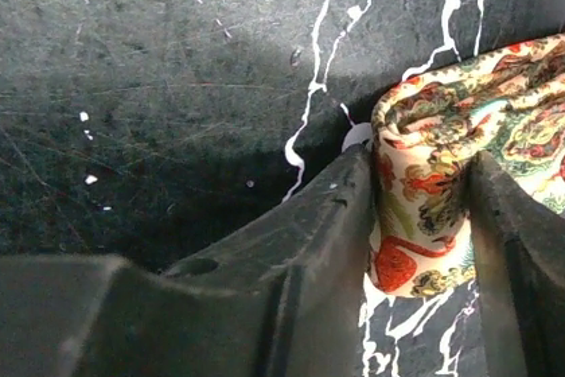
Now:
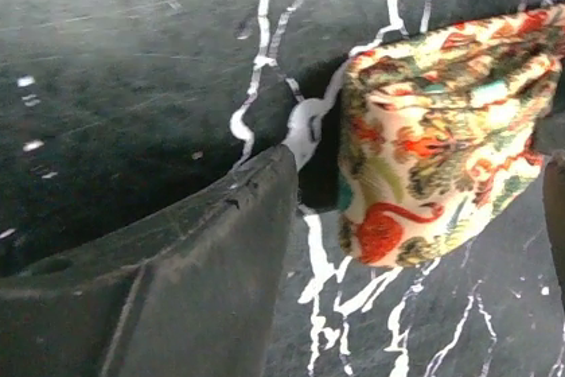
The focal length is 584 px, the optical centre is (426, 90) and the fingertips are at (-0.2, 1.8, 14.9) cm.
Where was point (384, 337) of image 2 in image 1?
[435, 360]
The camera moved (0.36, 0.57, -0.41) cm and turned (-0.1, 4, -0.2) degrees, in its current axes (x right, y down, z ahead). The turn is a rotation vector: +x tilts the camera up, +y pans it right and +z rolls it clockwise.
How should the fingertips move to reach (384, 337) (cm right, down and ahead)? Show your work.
Same point in image 1: (435, 360)
Lens distortion: small
With the camera's turn undone = (435, 360) rotated by (0.1, -4, 0.2) degrees = (393, 359)
Shift in y = 359 - 337 = 22 px
Pixels from centre = 359 - 90 = 269 px
Depth = (focal length · move down - pixels from centre · move ahead) / shift = (584 · 0.57 - 269 · (-0.41)) / 22 = (332.88 - (-110.29)) / 22 = 443.17 / 22 = 20.1 cm
Right of the camera = (x - centre x) · depth / focal length = (384 - 426) · 20.1 / 584 = -1.4 cm
Down from the camera = (y - centre y) · depth / focal length = (337 - 90) · 20.1 / 584 = 8.5 cm
From the fingertips = (right, down, depth) - fingertips = (-1.4, 8.5, 20.1) - (-0.2, 1.8, 14.9) = (-1.2, 6.7, 5.2) cm
Between the fingers? no
